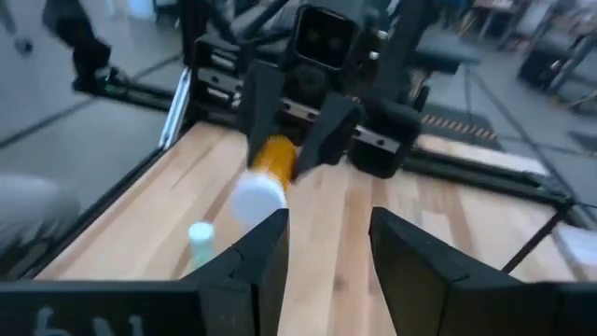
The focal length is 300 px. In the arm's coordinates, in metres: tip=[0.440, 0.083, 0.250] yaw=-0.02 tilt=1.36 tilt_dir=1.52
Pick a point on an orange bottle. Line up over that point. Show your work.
Orange bottle: at (266, 168)
Where the gripper would land: below the image
Offset right in the image ≈ -0.028 m
Offset up in the image ≈ 0.054 m
Image right, in the arm's axes = (cos(yaw), sin(yaw)) = (cos(-0.02), sin(-0.02)) = (1.000, -0.020)
Image up, in the arm's axes = (-sin(yaw), cos(yaw)) = (0.020, 1.000)
Move = offset right × image right + offset up × image up = -0.028 × (1.000, -0.020) + 0.054 × (0.020, 1.000) = (-0.027, 0.055) m
Goal = tip + move = (0.440, 0.083) + (-0.027, 0.055) = (0.413, 0.138) m
Distance to move = √((-0.027)² + 0.055²) = 0.061 m
Lined up already (within 0.02 m)? 0.061 ≥ 0.02, so no
